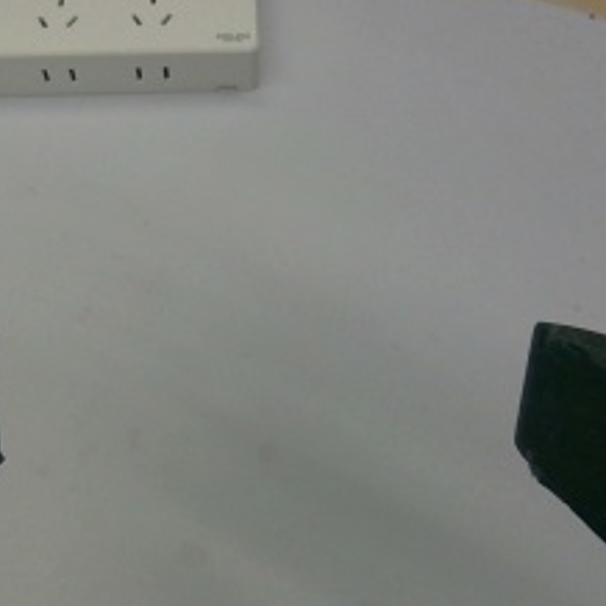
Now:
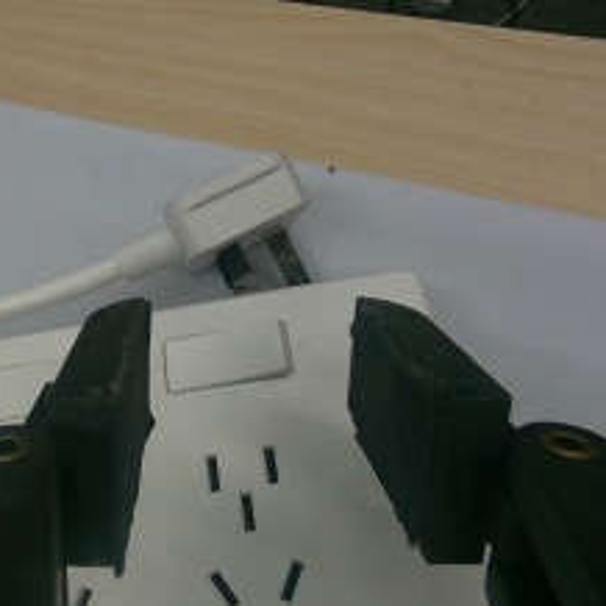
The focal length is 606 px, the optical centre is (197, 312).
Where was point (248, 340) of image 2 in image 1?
out of view
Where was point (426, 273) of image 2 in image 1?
out of view
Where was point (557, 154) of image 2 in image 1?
out of view
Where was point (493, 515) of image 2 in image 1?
on the gripper
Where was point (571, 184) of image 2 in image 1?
out of view
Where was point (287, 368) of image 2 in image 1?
out of view
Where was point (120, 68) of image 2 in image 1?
out of view
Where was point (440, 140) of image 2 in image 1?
out of view
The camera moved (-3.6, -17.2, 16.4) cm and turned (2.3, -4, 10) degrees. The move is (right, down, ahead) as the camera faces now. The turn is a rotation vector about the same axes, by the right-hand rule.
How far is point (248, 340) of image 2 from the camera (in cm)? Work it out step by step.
Match in image 1: out of view, so can't triangulate
Depth by eye ≈ 14.1 cm
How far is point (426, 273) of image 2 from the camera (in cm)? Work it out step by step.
Match in image 1: out of view, so can't triangulate
Depth by eye ≈ 16.8 cm
